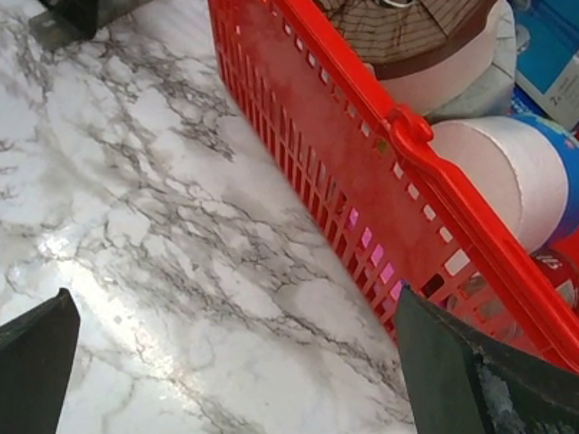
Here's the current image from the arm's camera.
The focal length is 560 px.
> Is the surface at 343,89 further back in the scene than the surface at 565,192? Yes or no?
No
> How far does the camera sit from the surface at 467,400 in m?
0.100 meters.
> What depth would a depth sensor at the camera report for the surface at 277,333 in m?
The camera is 0.474 meters from the surface at 277,333.
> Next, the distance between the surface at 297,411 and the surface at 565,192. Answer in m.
It's about 0.256 meters.
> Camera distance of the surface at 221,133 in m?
It's roughly 0.568 meters from the lens.
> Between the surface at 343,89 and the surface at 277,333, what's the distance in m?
Around 0.234 meters, point to point.
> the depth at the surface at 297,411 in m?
Approximately 0.444 meters.
